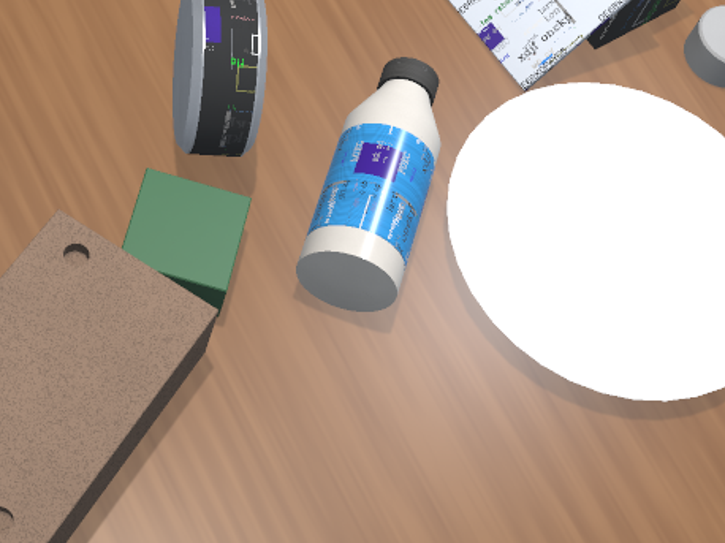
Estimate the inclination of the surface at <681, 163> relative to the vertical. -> about 70°
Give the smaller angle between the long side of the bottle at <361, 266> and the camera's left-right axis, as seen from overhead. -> about 75°
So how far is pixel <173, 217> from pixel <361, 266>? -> about 0.092 meters
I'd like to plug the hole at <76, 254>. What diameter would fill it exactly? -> about 0.012 meters
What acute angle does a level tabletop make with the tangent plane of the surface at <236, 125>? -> about 75°
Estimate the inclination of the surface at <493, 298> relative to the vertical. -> about 76°
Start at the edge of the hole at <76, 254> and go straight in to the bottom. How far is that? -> about 0.007 meters
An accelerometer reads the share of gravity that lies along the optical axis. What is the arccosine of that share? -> about 32°
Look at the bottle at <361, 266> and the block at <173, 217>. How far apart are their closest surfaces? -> about 0.029 meters
